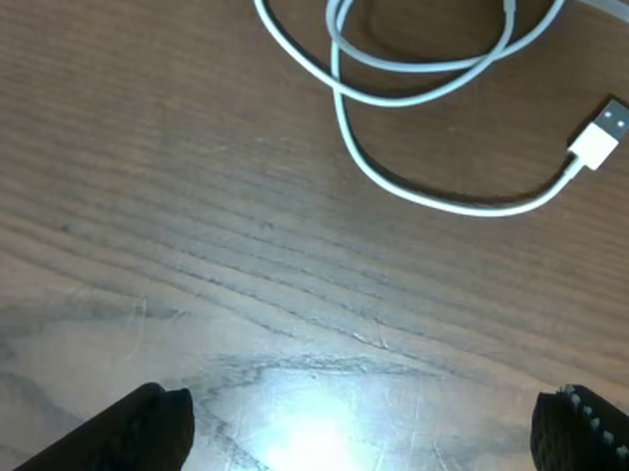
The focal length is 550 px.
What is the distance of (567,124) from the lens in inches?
8.11

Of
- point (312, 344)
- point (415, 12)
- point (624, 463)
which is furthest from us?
point (312, 344)

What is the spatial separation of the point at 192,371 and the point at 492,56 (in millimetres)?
174

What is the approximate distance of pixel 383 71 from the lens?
208 mm

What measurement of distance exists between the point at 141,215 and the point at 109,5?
0.265ft

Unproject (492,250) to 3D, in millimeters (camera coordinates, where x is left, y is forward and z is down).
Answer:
(-72, 215, 6)

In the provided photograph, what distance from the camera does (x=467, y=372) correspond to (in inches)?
8.75

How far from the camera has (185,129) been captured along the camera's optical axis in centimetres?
21.7

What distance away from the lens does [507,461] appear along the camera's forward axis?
22.6 cm

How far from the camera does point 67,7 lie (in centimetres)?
21.4

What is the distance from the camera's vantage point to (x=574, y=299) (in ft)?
0.705

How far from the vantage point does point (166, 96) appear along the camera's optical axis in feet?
0.709

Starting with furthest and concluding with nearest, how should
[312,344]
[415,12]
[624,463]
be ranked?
[312,344], [415,12], [624,463]

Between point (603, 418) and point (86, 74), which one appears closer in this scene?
point (603, 418)

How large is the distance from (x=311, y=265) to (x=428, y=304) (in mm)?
50

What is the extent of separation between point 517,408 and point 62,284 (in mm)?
194

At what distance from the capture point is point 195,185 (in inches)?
8.66

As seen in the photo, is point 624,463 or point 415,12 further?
point 415,12

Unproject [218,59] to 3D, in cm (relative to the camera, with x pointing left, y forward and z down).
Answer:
(3.6, 21.3, -6.8)

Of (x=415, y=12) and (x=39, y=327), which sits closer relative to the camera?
(x=415, y=12)

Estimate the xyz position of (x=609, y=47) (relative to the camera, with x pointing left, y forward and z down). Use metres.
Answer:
(-0.115, 0.201, -0.074)

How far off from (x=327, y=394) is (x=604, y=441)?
0.532 ft

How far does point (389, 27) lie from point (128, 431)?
0.173 metres
